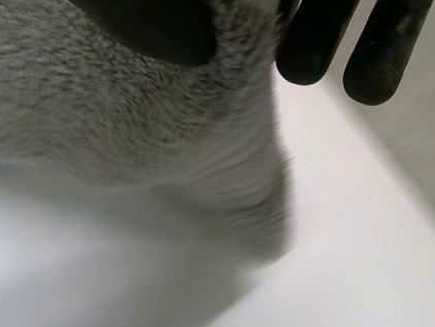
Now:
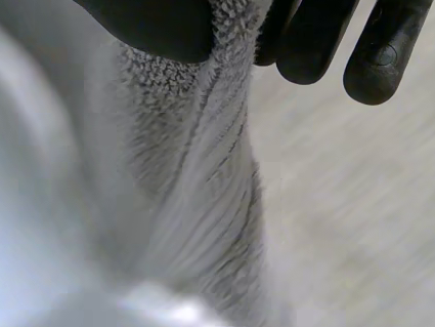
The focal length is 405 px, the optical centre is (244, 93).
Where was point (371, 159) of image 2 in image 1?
out of view
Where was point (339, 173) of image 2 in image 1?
out of view
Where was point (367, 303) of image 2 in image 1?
out of view
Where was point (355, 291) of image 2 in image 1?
out of view
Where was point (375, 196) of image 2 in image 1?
out of view
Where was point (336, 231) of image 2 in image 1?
out of view
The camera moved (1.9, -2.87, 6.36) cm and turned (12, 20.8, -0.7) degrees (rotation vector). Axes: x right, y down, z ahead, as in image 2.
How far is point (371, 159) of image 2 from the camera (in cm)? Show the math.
Same point in image 1: out of view, so can't triangulate
Depth by eye: about 55.2 cm
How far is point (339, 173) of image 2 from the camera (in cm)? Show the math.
Same point in image 1: out of view, so can't triangulate
Depth by eye: about 56.3 cm
